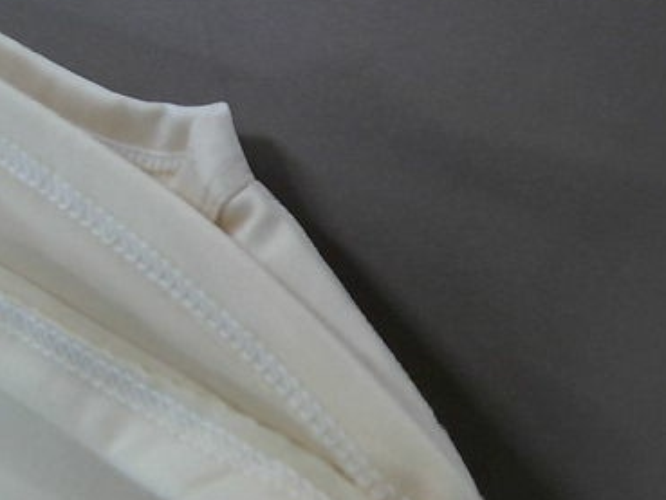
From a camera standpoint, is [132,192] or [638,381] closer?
[638,381]

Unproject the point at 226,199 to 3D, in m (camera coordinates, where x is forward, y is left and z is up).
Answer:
(0.203, 0.026, 0.012)

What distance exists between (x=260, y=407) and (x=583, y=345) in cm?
7.3

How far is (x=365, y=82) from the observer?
0.195 m

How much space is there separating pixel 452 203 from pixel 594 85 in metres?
0.041

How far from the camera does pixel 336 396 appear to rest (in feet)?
0.602

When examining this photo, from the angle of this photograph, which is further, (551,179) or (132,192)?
(132,192)

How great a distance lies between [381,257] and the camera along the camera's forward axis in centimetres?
19.7

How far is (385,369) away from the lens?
7.23 inches

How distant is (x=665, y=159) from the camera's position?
178mm

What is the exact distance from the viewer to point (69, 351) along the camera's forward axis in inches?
8.20

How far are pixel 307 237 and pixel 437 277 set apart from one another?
0.033 meters

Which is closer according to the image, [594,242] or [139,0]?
[594,242]

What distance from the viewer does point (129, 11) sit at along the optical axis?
20.9 cm

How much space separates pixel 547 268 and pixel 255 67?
84 millimetres

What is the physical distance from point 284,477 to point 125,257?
65 mm

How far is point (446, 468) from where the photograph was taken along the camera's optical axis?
0.175 meters

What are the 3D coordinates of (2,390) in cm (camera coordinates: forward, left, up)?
(21.9, 8.4, -3.6)

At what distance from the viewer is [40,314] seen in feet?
0.695

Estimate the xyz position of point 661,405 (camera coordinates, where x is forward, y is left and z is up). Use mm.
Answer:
(182, -72, -34)

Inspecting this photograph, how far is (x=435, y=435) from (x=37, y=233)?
0.111 m
